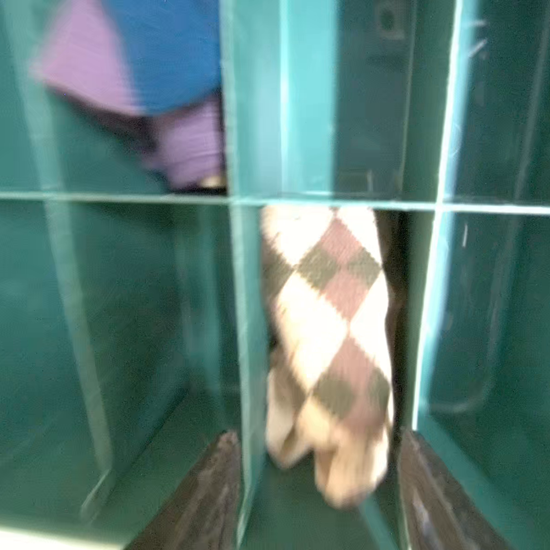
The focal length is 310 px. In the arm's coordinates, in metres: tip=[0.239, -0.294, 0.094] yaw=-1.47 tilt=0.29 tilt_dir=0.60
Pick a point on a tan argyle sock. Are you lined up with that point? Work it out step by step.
Tan argyle sock: pixel (326, 287)
Going straight down, the gripper lands at: (323, 423)
Gap right in the image ≈ -0.001 m
Gap up in the image ≈ 0.042 m
Image right, in the arm's axes = (cos(yaw), sin(yaw)) = (cos(-1.47), sin(-1.47)) = (0.101, -0.995)
Image up, in the arm's axes = (-sin(yaw), cos(yaw)) = (0.995, 0.101)
Move = gap right × image right + gap up × image up = -0.001 × (0.101, -0.995) + 0.042 × (0.995, 0.101) = (0.042, 0.005) m
New position = tip + move = (0.239, -0.294) + (0.042, 0.005) = (0.281, -0.289) m
Length of the move = √(0.042² + 0.005²) = 0.042 m
Lined up (within 0.02 m)? 0.042 ≥ 0.02, so no
